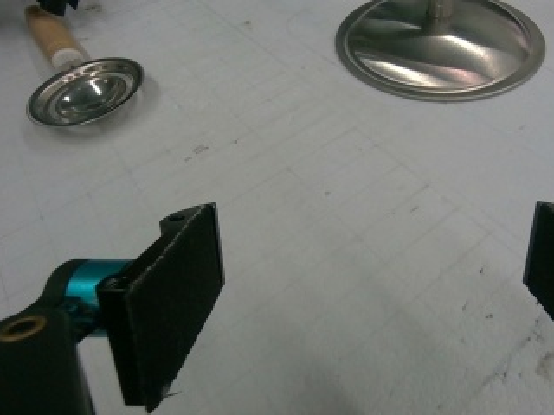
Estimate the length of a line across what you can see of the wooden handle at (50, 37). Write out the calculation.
Real span ≈ 2.5 cm
Endpoints: (38, 46), (65, 27)
Span in pixels = √((65 − 38)² + (46 − 27)²) = 33 px
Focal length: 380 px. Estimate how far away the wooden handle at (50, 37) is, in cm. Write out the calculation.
Depth = focal length × real span ÷ span in pixels = 380 × 2.5 ÷ 33 = 28.8 cm
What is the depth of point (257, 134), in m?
0.225
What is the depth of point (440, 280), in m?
0.161
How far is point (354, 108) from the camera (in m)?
0.234
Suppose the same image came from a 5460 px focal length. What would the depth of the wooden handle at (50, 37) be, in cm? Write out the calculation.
Depth = focal length × real span ÷ span in pixels = 5460 × 2.5 ÷ 33 = 413.6 cm
